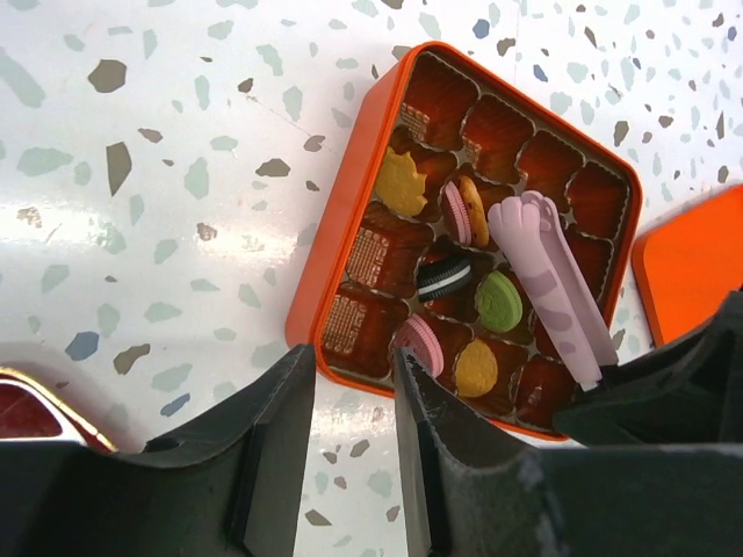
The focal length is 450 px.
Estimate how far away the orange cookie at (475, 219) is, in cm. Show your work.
True size ≈ 4.2 cm
Edges: (465, 176), (482, 247)
Apparent size = √((482 − 465)² + (247 − 176)²) = 73 px
Depth = focal length × true size ÷ apparent size = 450 × 4.2 ÷ 73 = 25.9 cm
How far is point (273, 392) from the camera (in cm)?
10.0
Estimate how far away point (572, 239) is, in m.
0.300
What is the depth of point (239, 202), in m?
0.251
